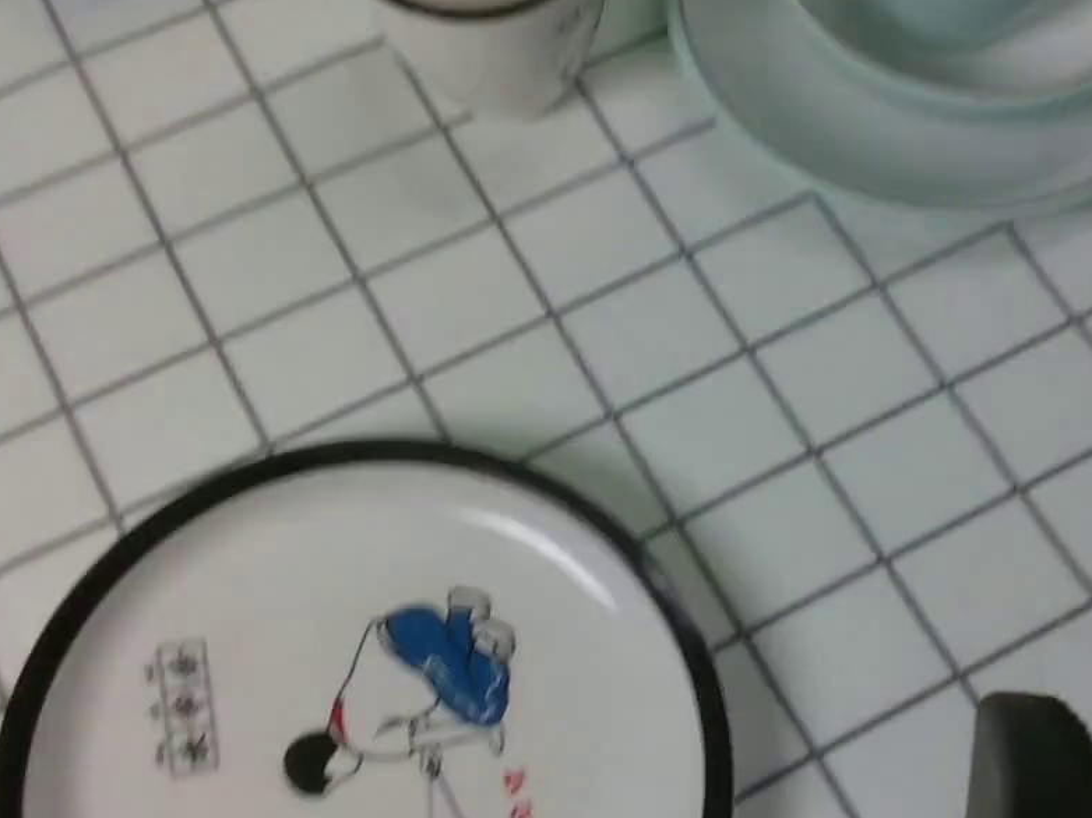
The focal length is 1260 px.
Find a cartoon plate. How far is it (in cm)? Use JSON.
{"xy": [591, 606], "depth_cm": 35.2}
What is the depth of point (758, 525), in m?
0.377
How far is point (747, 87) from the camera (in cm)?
41.4
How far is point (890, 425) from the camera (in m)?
0.389
